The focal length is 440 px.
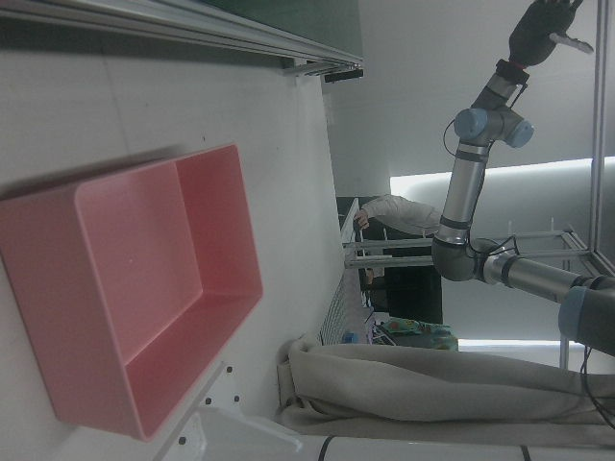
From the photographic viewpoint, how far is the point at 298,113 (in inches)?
51.59

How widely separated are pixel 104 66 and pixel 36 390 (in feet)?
1.184

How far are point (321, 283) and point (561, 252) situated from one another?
907mm

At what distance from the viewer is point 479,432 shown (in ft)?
2.970

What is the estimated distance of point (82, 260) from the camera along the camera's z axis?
353 millimetres

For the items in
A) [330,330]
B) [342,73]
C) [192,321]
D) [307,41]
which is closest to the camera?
[192,321]

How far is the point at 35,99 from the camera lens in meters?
0.427

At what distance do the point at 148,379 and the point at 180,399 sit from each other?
0.199ft

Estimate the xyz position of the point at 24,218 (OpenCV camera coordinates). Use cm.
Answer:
(-23.0, -0.8, 35.8)

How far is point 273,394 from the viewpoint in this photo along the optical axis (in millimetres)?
973

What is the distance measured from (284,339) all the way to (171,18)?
868 millimetres

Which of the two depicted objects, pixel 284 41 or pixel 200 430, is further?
pixel 200 430

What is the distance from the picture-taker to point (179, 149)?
67.4 centimetres

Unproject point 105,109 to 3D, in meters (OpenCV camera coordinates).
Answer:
(-0.241, -0.141, 0.522)

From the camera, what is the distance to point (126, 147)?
21.83 inches

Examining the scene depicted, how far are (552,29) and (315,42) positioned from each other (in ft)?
2.310

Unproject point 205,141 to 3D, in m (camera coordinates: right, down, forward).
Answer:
(-0.178, -0.148, 0.753)

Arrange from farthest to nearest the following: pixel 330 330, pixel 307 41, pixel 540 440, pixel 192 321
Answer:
pixel 330 330 > pixel 540 440 > pixel 307 41 > pixel 192 321

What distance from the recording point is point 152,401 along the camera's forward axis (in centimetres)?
45.4

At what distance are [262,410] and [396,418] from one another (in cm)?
28.1

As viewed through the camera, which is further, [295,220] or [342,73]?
[342,73]

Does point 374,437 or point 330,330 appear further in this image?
point 330,330

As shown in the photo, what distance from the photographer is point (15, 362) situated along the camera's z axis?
0.386m
